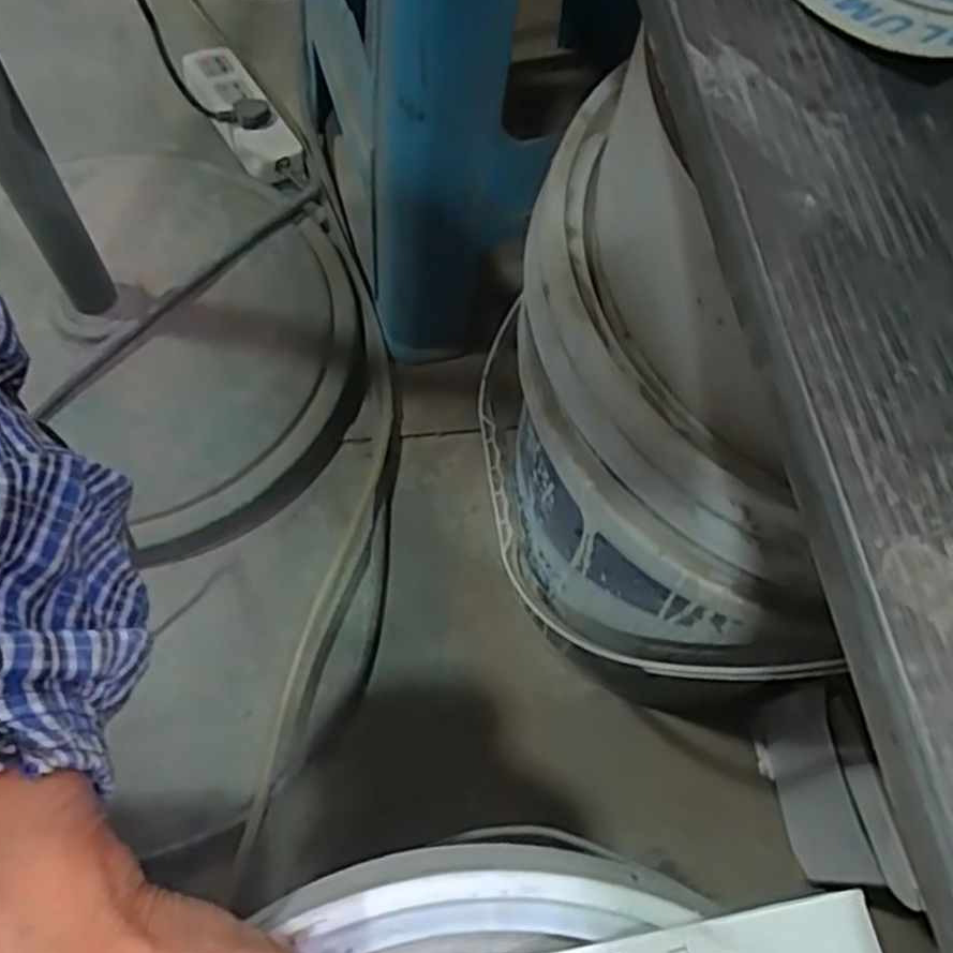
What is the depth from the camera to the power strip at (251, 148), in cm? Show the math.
Opposite edges: (196, 50), (290, 179)
True size across the line of sight ~ 17.1 cm
Apparent size = sqrt((290 - 196)**2 + (179 - 50)**2) = 160 px
Focal length ~ 810 px
Distance from the camera = focal length * true size / apparent size = 810 * 17.1 / 160 = 86.6 cm
